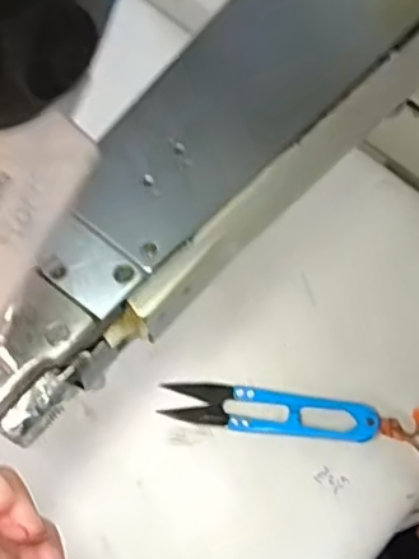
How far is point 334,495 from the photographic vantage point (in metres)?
0.345

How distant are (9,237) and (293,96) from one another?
6.76 inches

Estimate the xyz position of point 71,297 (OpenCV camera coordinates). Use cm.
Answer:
(-4.2, 0.6, 24.1)

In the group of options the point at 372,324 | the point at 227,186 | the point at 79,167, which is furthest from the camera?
the point at 372,324

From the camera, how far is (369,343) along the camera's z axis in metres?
0.377

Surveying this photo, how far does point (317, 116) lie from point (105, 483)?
0.190 metres

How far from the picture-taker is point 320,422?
356 mm

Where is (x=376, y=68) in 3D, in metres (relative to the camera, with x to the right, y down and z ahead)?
(0.059, -0.072, 0.280)

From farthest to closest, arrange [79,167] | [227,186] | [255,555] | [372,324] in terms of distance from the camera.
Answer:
[372,324]
[255,555]
[227,186]
[79,167]

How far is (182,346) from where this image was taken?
1.247ft

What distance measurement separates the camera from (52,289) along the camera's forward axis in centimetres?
24.2

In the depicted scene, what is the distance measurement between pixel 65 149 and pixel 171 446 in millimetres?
249

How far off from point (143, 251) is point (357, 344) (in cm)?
16.4

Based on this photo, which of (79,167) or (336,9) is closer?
(79,167)

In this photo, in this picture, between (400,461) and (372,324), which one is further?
(372,324)

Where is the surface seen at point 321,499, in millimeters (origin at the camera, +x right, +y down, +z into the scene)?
(52, 102, 345)

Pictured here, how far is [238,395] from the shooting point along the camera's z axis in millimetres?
364

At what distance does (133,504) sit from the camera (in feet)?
1.143

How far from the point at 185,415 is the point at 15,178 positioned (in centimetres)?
25.2

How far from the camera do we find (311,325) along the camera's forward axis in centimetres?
38.4

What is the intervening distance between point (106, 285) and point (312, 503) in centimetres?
16.4

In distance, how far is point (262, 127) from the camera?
0.269m

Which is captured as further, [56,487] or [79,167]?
[56,487]
